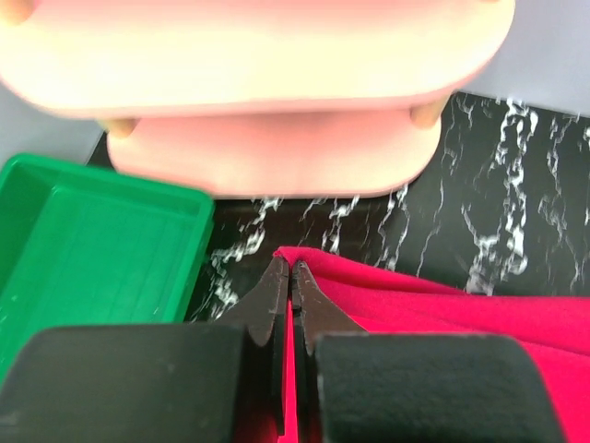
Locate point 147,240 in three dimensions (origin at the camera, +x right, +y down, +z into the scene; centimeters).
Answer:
(-17.3, 1.8, 41.7)

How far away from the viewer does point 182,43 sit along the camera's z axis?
0.26 meters

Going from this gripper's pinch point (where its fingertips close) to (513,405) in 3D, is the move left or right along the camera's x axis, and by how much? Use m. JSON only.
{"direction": "right", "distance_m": 0.020}

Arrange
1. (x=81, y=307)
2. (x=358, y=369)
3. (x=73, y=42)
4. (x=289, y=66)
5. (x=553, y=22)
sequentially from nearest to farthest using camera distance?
(x=358, y=369)
(x=289, y=66)
(x=73, y=42)
(x=553, y=22)
(x=81, y=307)

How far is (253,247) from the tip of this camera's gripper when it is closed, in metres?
0.26

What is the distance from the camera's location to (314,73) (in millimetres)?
240

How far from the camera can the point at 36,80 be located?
0.26 meters

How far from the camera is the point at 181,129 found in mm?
429

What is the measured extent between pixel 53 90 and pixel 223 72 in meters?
0.12

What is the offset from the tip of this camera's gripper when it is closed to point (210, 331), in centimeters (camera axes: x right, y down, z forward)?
(-0.6, -0.9, -11.4)

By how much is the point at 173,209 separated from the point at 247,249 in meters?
0.10

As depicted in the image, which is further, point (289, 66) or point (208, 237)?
point (208, 237)

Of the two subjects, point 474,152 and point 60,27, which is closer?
point 60,27

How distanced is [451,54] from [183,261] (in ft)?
0.92

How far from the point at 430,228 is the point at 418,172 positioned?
64 mm

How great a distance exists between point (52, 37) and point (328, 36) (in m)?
0.21

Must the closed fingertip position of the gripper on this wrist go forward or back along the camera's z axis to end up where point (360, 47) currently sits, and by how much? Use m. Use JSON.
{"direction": "forward", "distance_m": 0.094}

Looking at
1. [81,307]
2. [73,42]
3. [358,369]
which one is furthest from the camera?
[81,307]

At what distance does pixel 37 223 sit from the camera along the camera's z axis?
0.43m

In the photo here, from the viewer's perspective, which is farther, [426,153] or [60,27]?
[426,153]

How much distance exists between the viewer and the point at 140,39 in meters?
0.26

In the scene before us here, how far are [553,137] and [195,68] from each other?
0.42m

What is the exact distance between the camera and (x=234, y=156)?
0.42 metres

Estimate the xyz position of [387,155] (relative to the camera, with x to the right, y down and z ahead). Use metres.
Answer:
(0.102, -0.078, 0.402)

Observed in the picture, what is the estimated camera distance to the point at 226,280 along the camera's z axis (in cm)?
40.0

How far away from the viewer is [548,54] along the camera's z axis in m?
0.37

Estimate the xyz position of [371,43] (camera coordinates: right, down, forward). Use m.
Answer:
(0.052, -0.123, 0.243)
